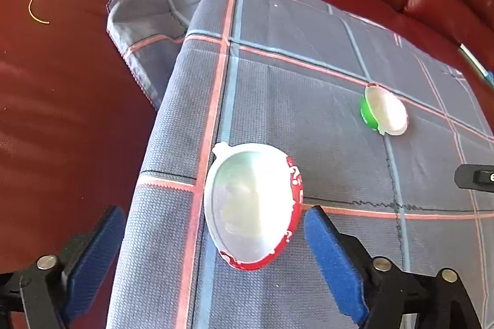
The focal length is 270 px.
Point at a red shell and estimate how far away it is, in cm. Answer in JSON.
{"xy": [251, 206], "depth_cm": 14.9}
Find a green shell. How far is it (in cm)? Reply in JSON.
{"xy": [385, 117], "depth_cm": 22.2}
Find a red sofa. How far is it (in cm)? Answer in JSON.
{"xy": [4, 119], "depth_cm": 18.7}
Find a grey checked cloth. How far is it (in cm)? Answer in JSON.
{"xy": [307, 292], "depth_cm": 14.1}
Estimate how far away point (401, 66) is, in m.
0.316
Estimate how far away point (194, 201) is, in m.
0.163
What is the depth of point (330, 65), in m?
0.268
